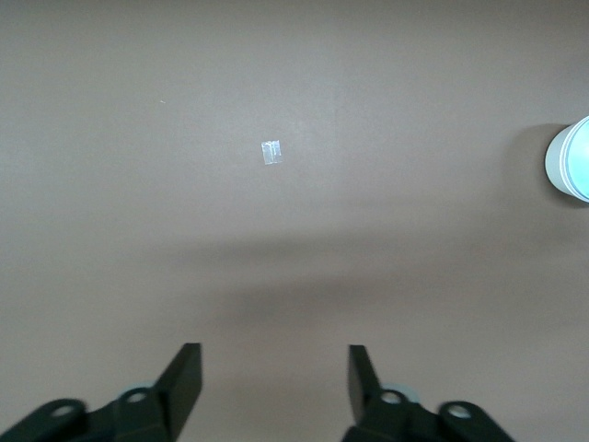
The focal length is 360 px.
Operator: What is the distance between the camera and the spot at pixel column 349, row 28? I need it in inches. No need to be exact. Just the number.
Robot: 18
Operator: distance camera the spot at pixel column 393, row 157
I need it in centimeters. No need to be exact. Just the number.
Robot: 49
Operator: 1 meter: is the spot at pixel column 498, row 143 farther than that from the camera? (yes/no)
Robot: no
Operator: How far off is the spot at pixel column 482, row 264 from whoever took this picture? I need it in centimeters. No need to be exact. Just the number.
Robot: 51
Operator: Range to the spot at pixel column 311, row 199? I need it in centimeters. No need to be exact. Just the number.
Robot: 49
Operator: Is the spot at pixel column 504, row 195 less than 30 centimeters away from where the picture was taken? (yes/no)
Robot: no
